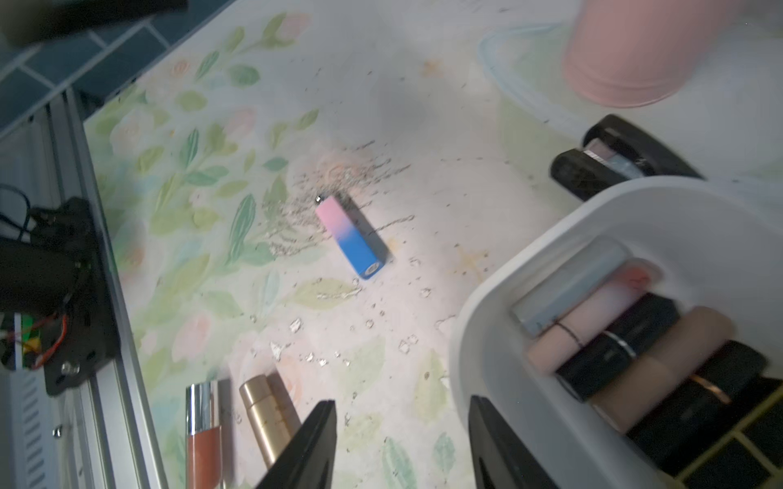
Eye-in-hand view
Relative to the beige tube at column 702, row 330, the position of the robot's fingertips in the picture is lower.
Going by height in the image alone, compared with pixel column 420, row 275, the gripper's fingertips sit lower.
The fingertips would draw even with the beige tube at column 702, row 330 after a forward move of 55 mm.
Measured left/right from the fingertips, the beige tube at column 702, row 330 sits 167 mm to the right.
